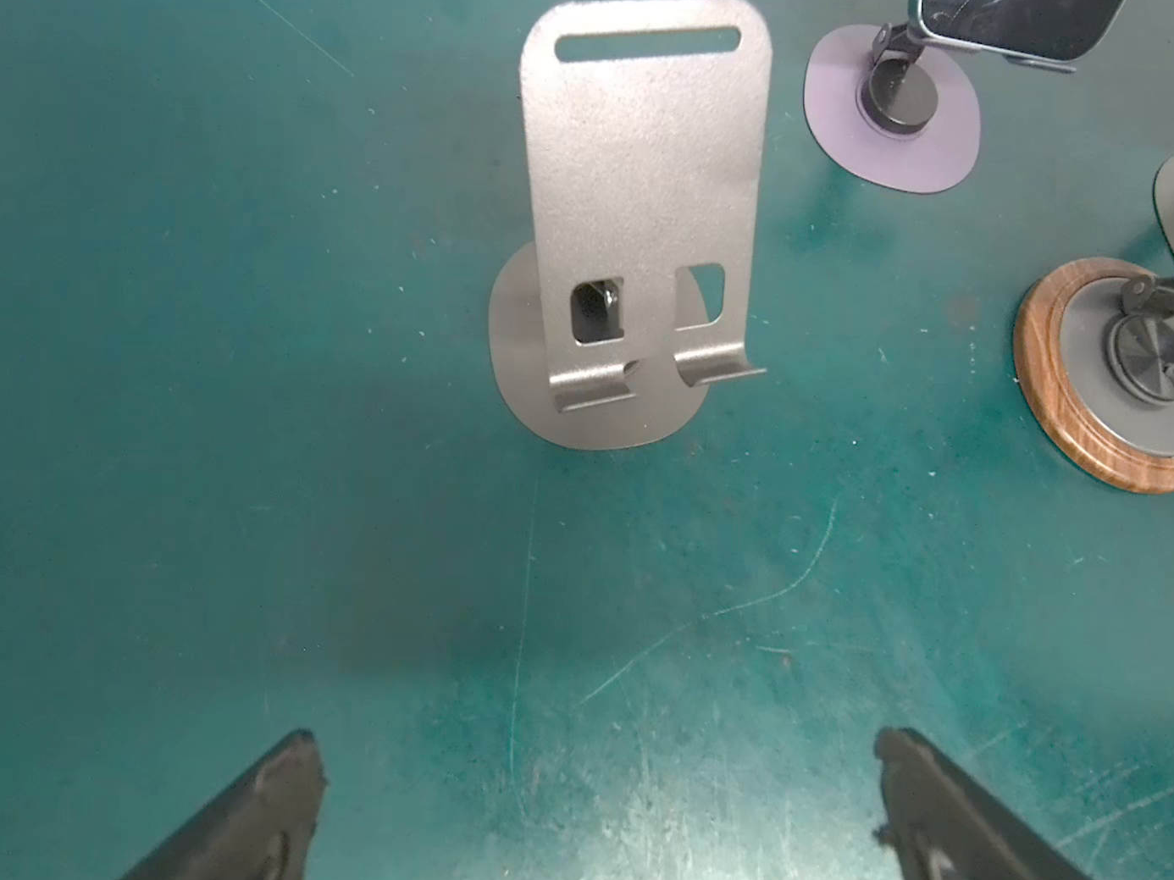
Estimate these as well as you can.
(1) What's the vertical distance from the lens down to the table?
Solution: 19.3 cm
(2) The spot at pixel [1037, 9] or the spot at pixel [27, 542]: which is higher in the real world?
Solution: the spot at pixel [1037, 9]
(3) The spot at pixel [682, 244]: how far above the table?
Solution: 6.9 cm
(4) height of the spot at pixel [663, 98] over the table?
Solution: 9.1 cm
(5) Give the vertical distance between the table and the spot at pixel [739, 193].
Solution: 7.5 cm
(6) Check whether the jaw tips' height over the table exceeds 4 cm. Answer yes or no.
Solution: yes
